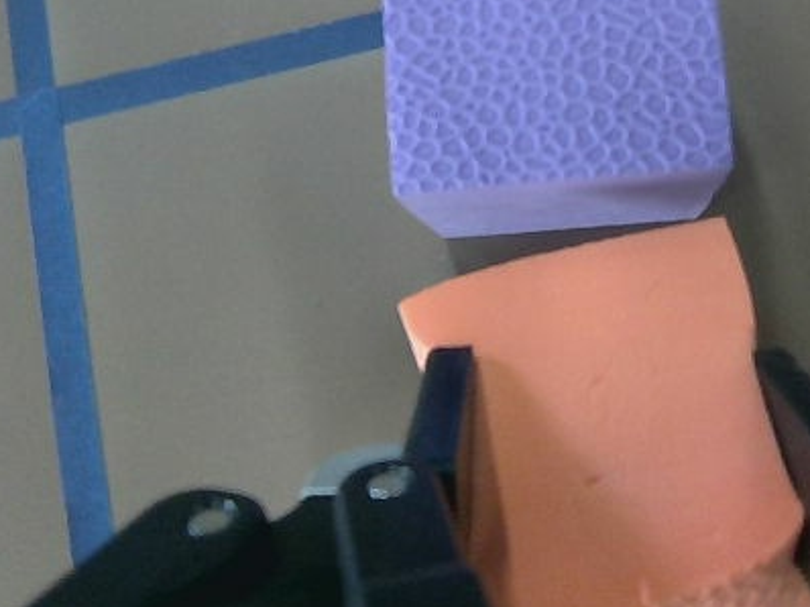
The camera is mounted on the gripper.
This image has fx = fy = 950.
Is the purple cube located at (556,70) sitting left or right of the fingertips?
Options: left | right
left
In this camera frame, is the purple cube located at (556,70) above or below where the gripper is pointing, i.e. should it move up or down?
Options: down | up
up
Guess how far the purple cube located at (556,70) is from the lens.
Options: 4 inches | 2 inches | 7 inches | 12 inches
7 inches
